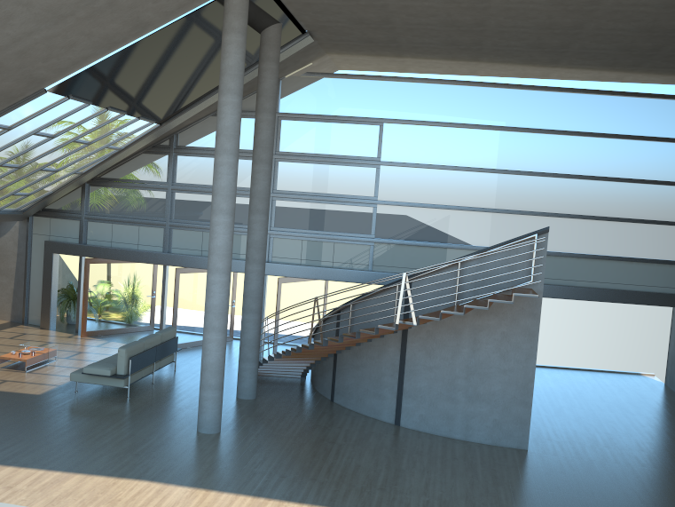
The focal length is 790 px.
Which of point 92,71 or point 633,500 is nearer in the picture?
point 633,500

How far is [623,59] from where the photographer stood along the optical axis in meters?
16.4

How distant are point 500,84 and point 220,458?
35.8ft

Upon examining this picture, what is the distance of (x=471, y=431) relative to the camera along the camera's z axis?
43.0 ft

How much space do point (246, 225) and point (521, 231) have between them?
637 cm

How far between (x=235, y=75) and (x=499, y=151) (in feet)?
26.4

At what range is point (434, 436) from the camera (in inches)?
522

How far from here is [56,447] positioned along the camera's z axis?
11045 mm

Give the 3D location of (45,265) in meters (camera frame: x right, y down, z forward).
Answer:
(-7.46, 0.29, 19.76)

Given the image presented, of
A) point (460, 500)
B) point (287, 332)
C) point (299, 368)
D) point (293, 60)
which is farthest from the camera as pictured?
point (287, 332)

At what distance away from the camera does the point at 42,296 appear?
65.0ft

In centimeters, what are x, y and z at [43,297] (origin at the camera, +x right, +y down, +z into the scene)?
(-752, 111, 1981)

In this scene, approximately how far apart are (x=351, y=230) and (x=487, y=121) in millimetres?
3944

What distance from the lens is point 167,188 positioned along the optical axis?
18.9 meters

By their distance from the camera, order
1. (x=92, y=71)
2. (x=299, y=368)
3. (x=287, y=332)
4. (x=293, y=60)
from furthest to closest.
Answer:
(x=287, y=332)
(x=293, y=60)
(x=299, y=368)
(x=92, y=71)

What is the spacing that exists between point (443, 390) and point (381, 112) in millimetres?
7366

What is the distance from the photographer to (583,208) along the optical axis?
1823 cm

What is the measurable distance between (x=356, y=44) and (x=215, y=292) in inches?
280

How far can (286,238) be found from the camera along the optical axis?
18.4 metres

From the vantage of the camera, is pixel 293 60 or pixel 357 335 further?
pixel 293 60

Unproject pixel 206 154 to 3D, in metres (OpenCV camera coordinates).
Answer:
(-3.14, -2.35, 18.67)

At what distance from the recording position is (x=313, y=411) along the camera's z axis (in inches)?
558

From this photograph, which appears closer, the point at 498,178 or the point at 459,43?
the point at 459,43
